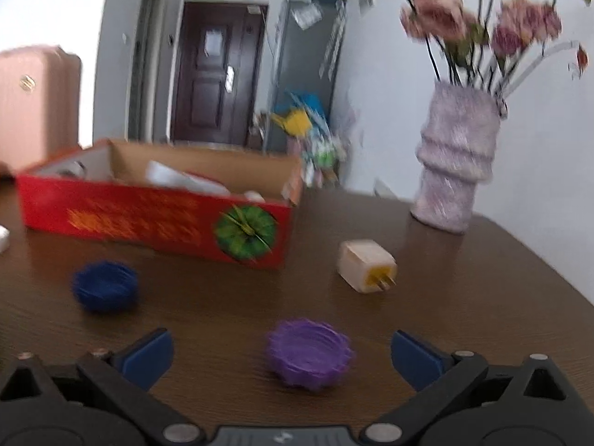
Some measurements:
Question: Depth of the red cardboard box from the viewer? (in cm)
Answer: ~30.8cm

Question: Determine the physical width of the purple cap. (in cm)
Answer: ~5.1cm

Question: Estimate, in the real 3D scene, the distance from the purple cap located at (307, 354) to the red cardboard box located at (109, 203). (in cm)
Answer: ~24.0cm

